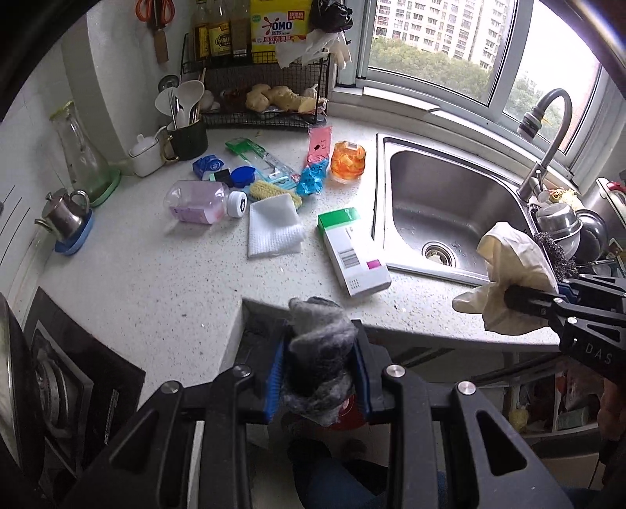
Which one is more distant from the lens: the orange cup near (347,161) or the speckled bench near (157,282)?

the orange cup

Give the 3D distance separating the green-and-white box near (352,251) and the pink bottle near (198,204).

22.5 centimeters

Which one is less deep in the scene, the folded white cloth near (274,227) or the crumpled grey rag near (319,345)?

the crumpled grey rag

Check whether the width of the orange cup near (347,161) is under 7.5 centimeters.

yes

